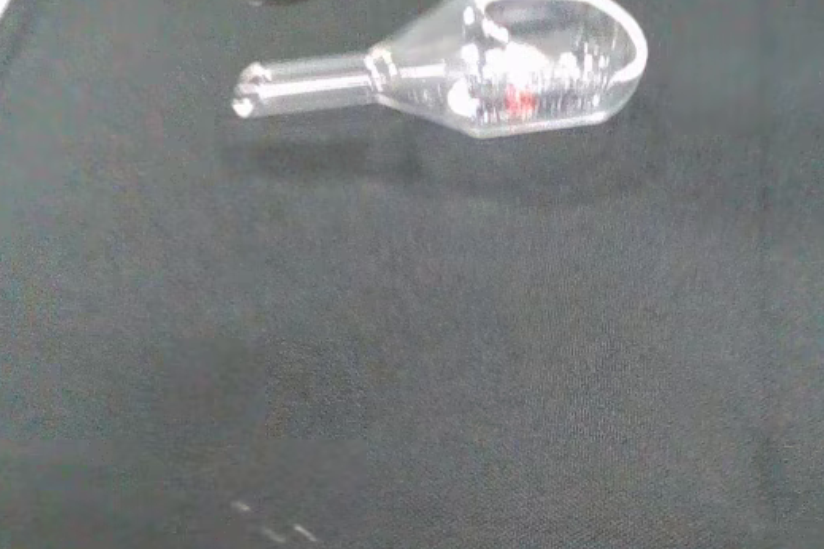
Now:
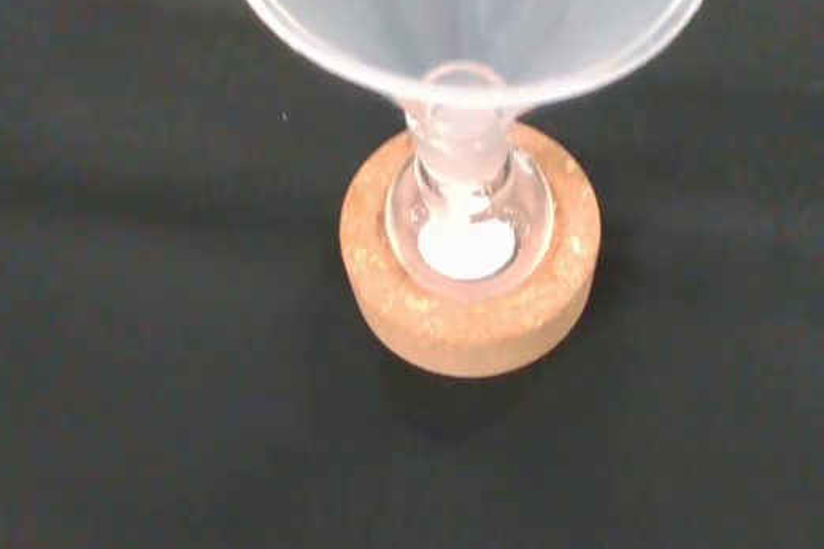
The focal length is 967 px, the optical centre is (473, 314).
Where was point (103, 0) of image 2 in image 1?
out of view
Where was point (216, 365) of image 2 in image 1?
out of view
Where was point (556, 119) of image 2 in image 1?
out of view
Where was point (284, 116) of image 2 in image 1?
out of view
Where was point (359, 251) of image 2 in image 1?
out of view
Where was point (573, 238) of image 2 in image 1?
out of view
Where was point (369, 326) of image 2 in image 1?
out of view
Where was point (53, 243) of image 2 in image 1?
out of view
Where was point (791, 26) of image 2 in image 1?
[218, 396]
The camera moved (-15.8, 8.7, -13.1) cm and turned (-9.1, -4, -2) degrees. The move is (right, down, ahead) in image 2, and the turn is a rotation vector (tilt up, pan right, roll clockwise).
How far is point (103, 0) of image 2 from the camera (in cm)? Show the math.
In image 1: out of view, so can't triangulate
Estimated depth ≈ 36.7 cm
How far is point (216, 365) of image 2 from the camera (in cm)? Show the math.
In image 1: out of view, so can't triangulate
Estimated depth ≈ 30.6 cm
